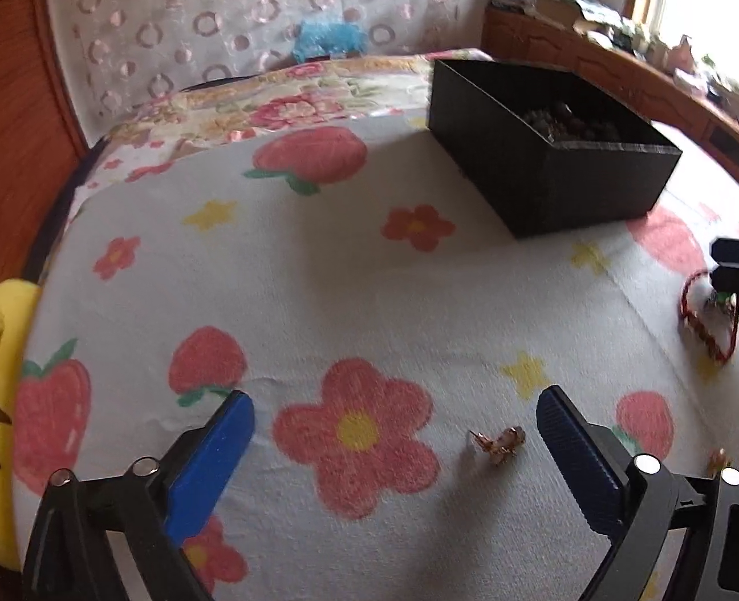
| depth at point [222, 194] | 19.5 cm |
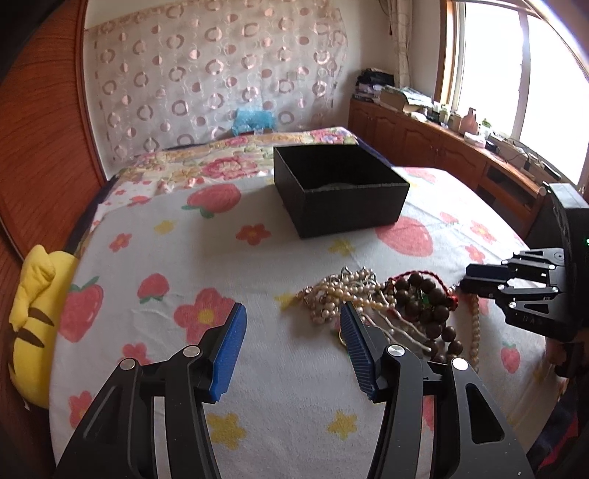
| depth at point [234, 405] | 11.9 cm |
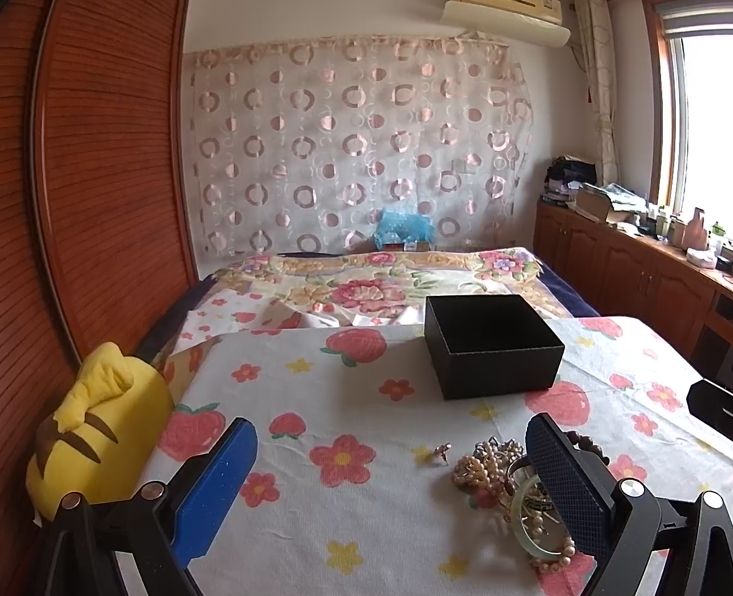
| depth at point [478, 516] | 19.8 cm |
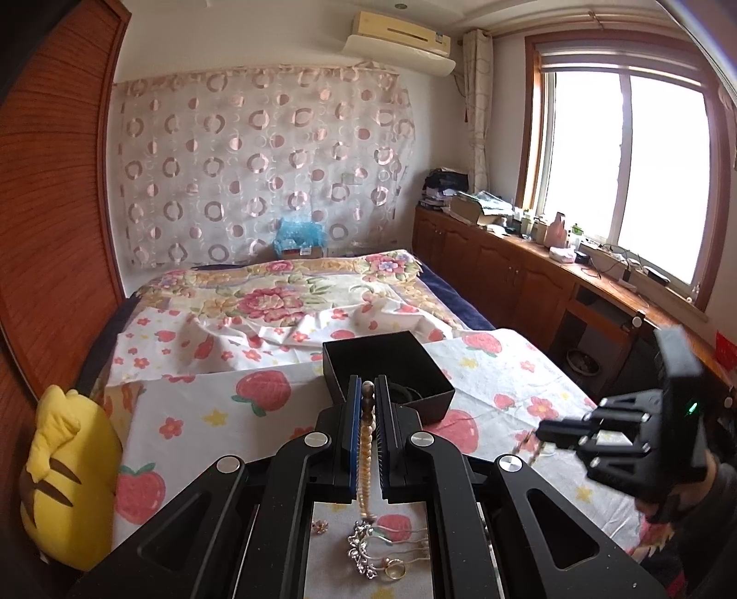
| depth at point [170, 235] | 164.0 cm |
